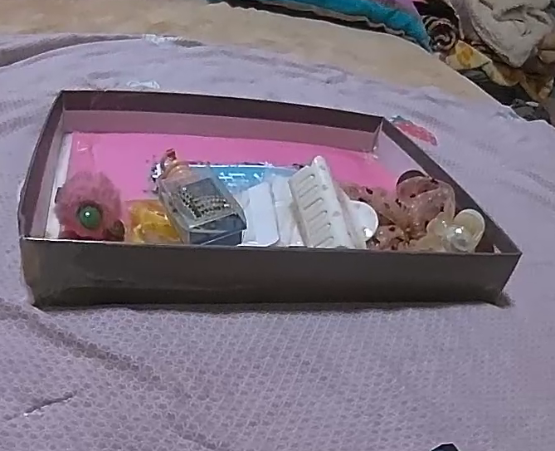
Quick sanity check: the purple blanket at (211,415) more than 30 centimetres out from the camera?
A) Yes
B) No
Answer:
B)
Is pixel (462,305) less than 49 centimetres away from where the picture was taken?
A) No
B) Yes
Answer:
B)
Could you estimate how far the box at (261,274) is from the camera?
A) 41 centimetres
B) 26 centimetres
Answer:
B)
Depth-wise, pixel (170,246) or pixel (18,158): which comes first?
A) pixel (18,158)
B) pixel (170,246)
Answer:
B)
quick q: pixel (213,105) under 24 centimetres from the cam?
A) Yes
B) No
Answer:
B)
